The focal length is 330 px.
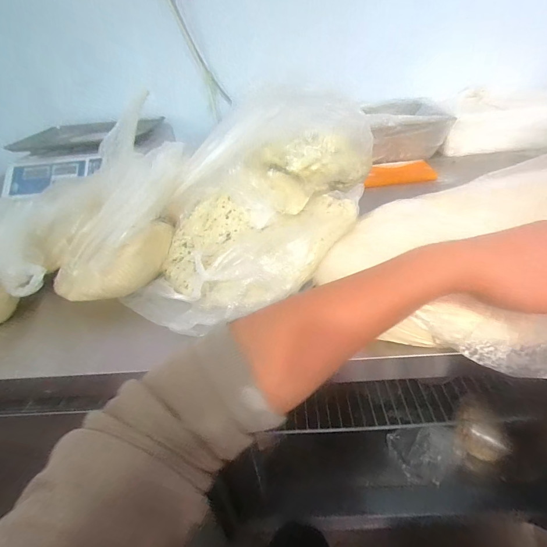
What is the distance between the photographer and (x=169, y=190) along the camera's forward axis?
50.6cm

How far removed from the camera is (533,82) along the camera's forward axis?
0.920 m

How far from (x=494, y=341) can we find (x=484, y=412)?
64.7 centimetres

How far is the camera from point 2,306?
444mm

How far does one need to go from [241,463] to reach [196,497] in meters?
0.595

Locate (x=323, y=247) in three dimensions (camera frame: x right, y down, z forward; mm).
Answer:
(63, -33, 416)

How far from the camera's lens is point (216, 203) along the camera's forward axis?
501mm

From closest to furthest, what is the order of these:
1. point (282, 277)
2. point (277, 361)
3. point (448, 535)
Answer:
point (277, 361), point (282, 277), point (448, 535)

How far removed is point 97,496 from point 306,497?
0.746 metres

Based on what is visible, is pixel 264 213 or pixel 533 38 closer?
pixel 264 213

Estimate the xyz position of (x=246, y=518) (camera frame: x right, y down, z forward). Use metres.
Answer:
(-0.062, 0.558, 0.752)

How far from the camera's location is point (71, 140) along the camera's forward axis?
955mm

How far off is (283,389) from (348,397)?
538 millimetres

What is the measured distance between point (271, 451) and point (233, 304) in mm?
568

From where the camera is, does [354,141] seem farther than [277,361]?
Yes

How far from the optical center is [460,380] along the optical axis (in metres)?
0.725

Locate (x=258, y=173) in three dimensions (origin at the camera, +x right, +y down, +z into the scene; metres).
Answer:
(-0.021, -0.143, 0.473)

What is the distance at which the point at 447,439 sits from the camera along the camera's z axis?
0.851 m

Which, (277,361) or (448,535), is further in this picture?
(448,535)

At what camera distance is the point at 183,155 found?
0.502 m

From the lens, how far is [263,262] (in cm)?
41.7

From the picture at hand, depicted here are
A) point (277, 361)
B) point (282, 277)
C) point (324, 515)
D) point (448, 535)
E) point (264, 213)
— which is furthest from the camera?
point (448, 535)

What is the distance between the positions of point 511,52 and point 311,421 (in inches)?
43.56
